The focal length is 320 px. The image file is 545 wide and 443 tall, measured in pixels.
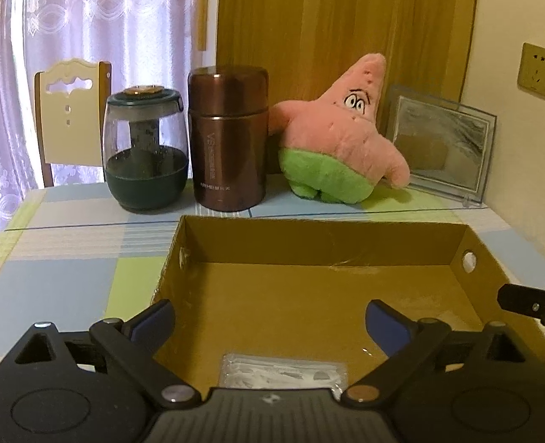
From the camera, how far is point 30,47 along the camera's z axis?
0.858 m

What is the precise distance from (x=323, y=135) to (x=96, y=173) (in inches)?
38.86

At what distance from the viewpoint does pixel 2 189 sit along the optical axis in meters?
1.138

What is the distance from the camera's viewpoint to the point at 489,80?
46.4cm

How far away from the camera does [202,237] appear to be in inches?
12.85

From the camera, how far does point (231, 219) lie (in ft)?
1.042

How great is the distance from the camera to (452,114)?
1.572 feet

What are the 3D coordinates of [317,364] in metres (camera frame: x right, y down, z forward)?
(0.029, 0.093, 0.189)

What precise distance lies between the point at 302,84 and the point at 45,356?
1.605ft

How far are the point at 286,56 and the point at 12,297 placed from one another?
1.629 feet

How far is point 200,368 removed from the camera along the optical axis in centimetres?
23.7

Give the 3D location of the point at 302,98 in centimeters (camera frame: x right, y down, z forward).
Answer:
(4.8, -19.8, 48.1)

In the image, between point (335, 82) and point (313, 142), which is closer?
point (313, 142)

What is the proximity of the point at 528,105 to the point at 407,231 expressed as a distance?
37.0 cm

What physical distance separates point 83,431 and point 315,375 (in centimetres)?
16.5

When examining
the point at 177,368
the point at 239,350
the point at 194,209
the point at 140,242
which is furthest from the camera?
the point at 194,209

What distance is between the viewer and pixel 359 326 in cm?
28.4

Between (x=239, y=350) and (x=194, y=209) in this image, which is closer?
(x=239, y=350)

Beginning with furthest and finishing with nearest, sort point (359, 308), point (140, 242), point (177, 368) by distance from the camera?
point (140, 242) → point (359, 308) → point (177, 368)

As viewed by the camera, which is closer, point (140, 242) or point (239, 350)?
point (239, 350)

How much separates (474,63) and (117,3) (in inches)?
48.93

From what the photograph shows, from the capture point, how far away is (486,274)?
28.6 centimetres

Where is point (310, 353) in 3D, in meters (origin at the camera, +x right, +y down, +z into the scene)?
(0.034, 0.115, 0.258)
